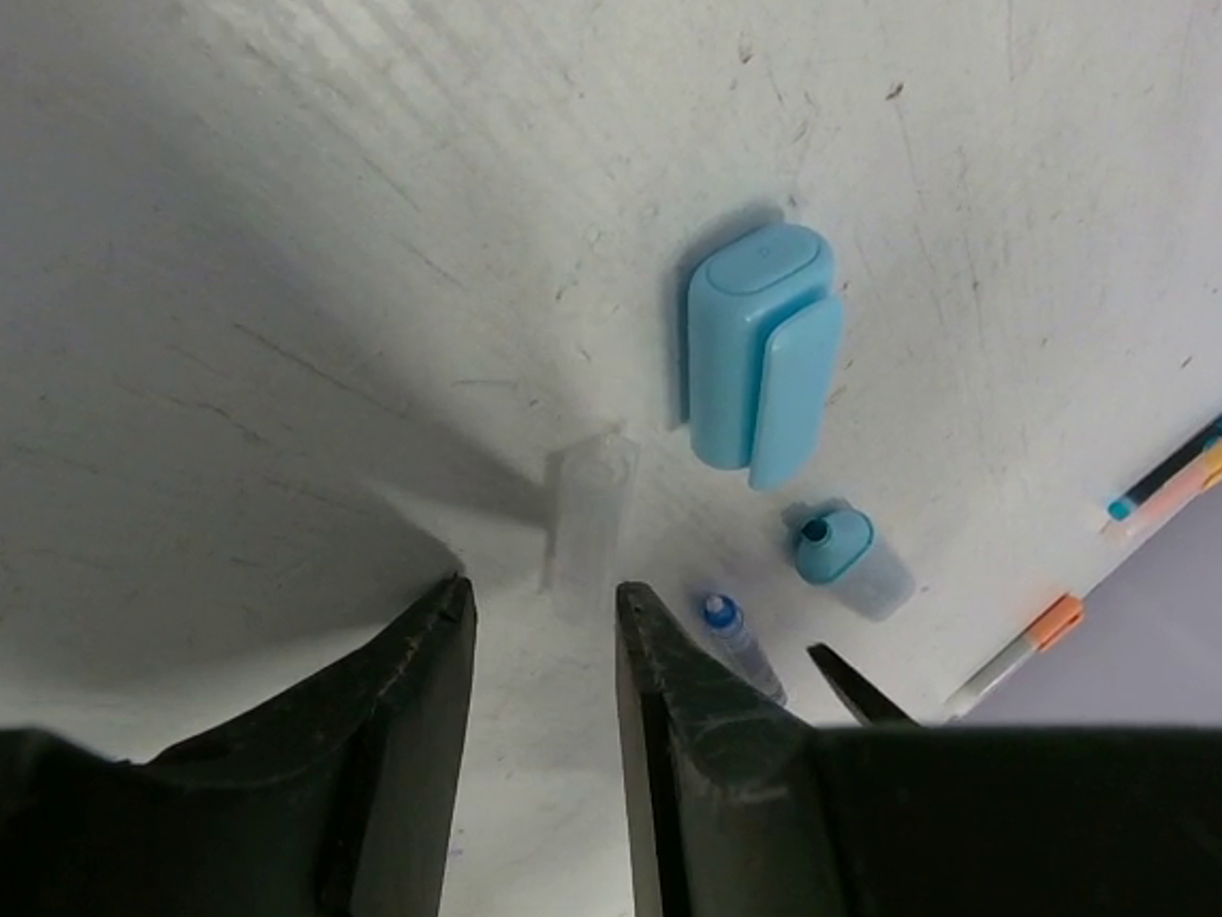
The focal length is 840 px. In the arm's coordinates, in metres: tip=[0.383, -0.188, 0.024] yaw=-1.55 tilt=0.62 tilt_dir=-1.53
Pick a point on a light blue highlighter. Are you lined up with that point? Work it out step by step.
Light blue highlighter: pixel (765, 315)
Where the gripper would land if lowered vertically: (513, 564)
Offset right in the picture ≈ 0.036 m
Offset up in the picture ≈ 0.050 m
Picture right, in the arm's axes = (cos(yaw), sin(yaw)) = (cos(-1.55), sin(-1.55)) = (0.021, -1.000)
Picture up, in the arm's axes = (-sin(yaw), cos(yaw)) = (1.000, 0.021)
Move = offset right · picture right + offset up · picture up = 0.036 · (0.021, -1.000) + 0.050 · (1.000, 0.021) = (0.051, -0.035) m
Target = tip + move = (0.383, -0.188) + (0.051, -0.035) = (0.434, -0.223) m
Length of the move = √(0.051² + (-0.035)²) = 0.062 m
Lined up (within 0.02 m)? 0.062 ≥ 0.02, so no
